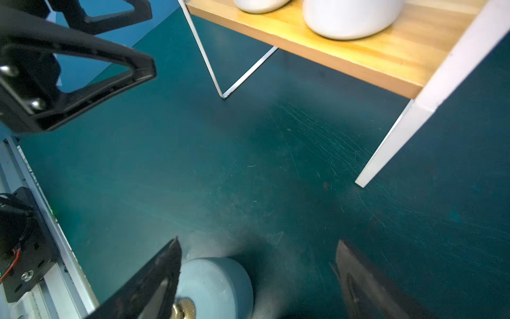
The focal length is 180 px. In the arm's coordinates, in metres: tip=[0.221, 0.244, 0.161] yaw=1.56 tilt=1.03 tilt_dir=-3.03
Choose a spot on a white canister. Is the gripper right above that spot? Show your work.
White canister: pixel (339, 19)
Spot straight below the gripper: (277, 265)
Gap right in the picture ≈ 0.068 m
Gap up in the picture ≈ 0.139 m
Picture right, in the arm's axes = (cos(yaw), sin(yaw)) = (cos(1.56), sin(1.56)) = (0.011, 1.000)
Picture up, in the arm's axes = (-sin(yaw), cos(yaw)) = (-1.000, 0.011)
Move = gap right × picture right + gap up × picture up = 0.068 × (0.011, 1.000) + 0.139 × (-1.000, 0.011) = (-0.138, 0.070) m
New position = tip + move = (0.221, 0.244) + (-0.138, 0.070) = (0.083, 0.314) m
Length of the move = √((-0.138)² + 0.070²) = 0.155 m
Lined up (within 0.02 m)? 0.155 ≥ 0.02, so no
